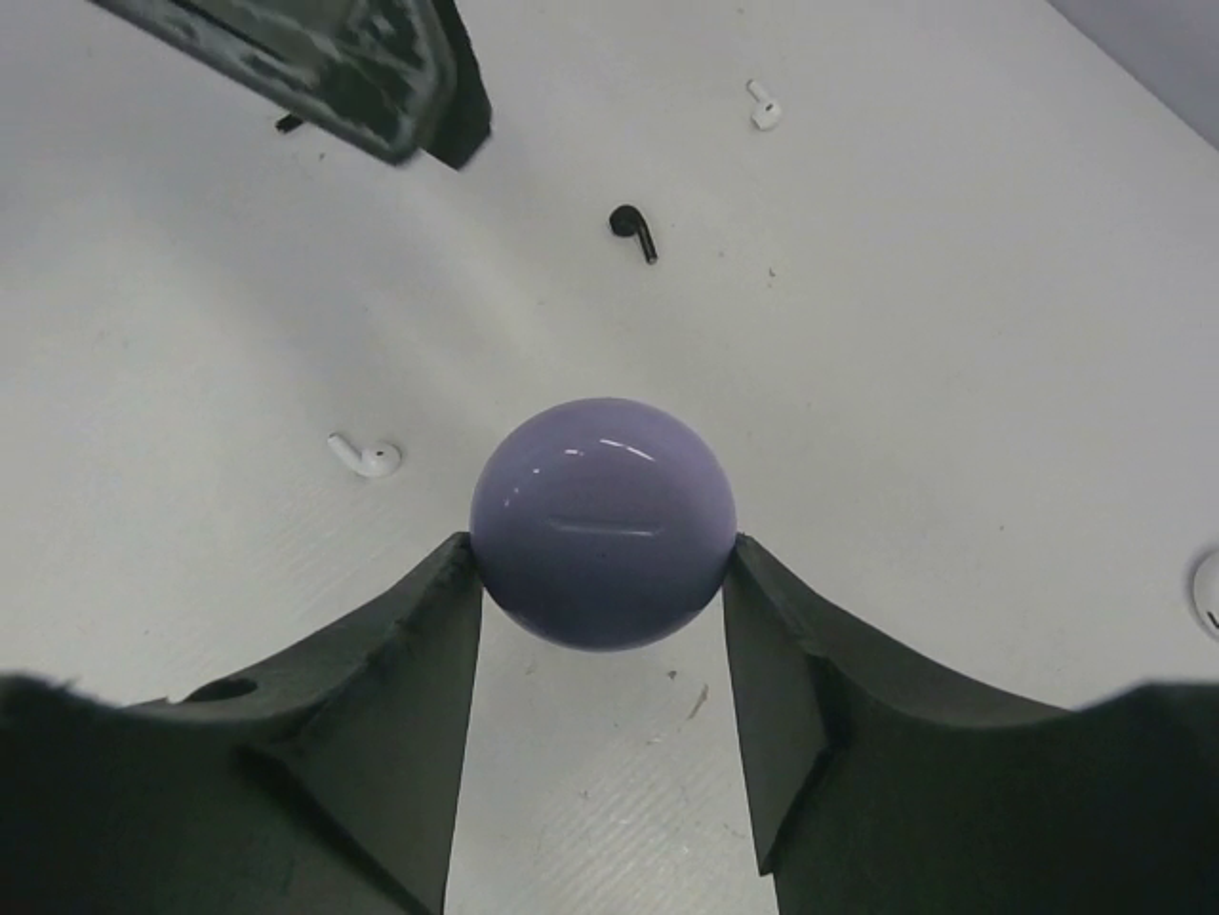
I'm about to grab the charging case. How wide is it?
Approximately 4.8 centimeters.
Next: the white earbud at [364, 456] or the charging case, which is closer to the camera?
The nearer one is the charging case.
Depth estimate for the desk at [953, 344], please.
About 38.6 centimeters.
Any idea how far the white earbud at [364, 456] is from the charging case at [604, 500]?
Close to 22.6 centimeters.
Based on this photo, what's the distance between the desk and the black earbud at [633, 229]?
Approximately 17.7 centimeters.
